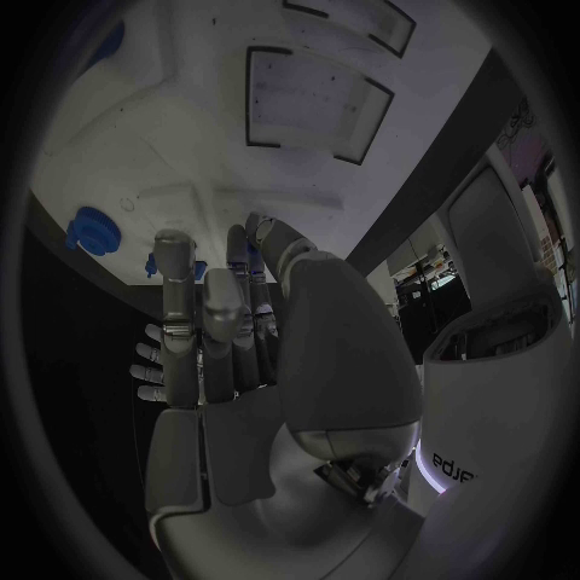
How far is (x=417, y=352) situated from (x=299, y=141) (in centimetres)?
138.2

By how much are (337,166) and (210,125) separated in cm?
8.9

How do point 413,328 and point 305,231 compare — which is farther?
point 413,328

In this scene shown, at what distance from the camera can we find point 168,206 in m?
0.109

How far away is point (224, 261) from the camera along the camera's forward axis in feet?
0.658

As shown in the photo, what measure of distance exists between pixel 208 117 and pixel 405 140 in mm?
132

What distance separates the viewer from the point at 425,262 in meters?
0.784

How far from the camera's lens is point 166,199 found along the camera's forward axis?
103 mm

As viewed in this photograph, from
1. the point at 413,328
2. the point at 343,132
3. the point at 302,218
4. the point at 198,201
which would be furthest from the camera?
the point at 413,328

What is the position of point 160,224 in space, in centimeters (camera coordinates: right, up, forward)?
(-12.0, 5.0, 12.2)

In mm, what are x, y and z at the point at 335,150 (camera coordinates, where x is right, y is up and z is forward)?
(28, 63, 77)

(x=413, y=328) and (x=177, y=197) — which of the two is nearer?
(x=177, y=197)

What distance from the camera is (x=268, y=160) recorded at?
0.322ft

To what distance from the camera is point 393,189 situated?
0.119m

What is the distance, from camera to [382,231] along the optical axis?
0.577 feet

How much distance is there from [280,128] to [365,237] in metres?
0.158

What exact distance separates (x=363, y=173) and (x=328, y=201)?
36mm

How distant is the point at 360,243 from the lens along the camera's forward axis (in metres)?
0.198

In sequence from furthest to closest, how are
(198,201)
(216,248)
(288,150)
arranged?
(216,248) > (198,201) > (288,150)

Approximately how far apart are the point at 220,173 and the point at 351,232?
0.144 m

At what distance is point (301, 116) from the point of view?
0.061 metres

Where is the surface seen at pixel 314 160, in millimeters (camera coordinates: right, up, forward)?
(20, 73, 100)

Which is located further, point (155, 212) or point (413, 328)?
point (413, 328)
